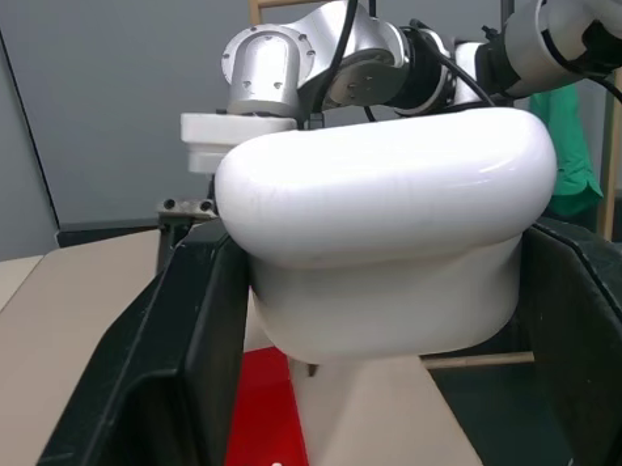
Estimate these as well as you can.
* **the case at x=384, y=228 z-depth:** 3.0 in
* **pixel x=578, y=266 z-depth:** 2.8 in
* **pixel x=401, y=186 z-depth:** 2.9 in
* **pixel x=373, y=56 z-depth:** 13.7 in
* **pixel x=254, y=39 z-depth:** 13.4 in
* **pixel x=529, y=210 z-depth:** 3.0 in
